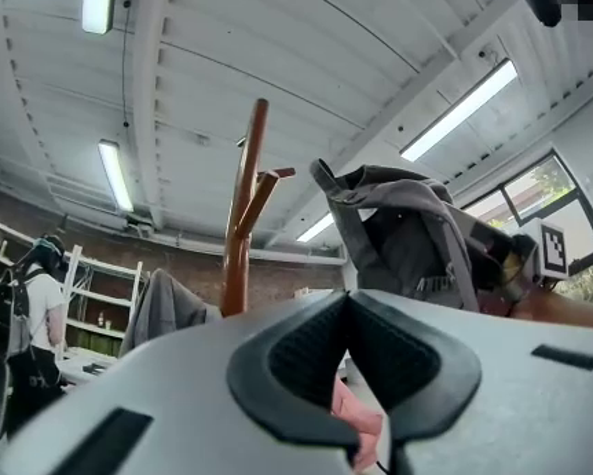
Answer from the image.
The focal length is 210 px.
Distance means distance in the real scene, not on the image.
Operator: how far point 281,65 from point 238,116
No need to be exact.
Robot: A string stretched from point 281,65 to point 238,116 would measure 2 feet.
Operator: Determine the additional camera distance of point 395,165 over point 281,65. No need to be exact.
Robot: Along the viewing axis, point 395,165 lies beyond point 281,65 by 3 feet.
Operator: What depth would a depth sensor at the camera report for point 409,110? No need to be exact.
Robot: Point 409,110 appears at a camera distance of 4 feet.
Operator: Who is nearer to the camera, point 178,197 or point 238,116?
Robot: Comparing point 178,197 with point 238,116, the nearer to the camera is point 238,116.
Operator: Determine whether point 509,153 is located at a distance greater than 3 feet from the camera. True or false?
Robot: true
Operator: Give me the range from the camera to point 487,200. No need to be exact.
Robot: From where the picture was taken, point 487,200 is about 7 feet away.
